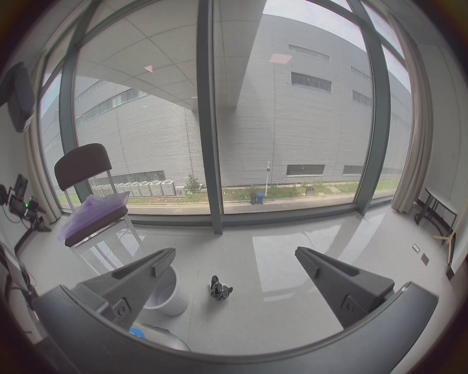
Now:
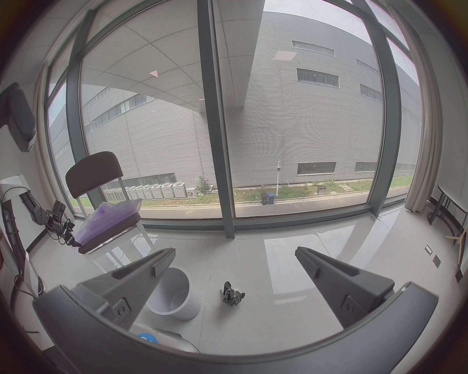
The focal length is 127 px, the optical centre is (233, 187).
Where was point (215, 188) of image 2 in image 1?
[204, 186]
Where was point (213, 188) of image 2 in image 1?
[202, 186]
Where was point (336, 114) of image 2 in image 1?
[327, 118]
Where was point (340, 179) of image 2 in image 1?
[328, 181]
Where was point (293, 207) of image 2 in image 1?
[281, 207]
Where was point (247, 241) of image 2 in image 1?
[236, 240]
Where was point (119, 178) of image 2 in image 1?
[108, 172]
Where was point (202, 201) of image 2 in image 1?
[191, 199]
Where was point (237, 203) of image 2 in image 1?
[226, 202]
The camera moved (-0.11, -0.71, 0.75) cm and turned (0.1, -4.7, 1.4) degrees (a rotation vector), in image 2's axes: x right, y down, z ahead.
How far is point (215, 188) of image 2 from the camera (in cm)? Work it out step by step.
Match in image 1: (204, 186)
Lens distortion: small
Corrected for the turn = (204, 186) rotated by (-0.1, 4.7, -1.4) degrees = (215, 187)
Disparity in y = 187 - 188 = -1 px, too small to triangulate
Depth: about 93.3 cm
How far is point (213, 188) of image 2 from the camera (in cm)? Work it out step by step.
Match in image 1: (202, 186)
Lens distortion: small
Corrected for the turn = (202, 186) rotated by (-0.1, 4.7, -1.4) degrees = (213, 187)
Disparity in y = 187 - 188 = -1 px, too small to triangulate
Depth: about 93.4 cm
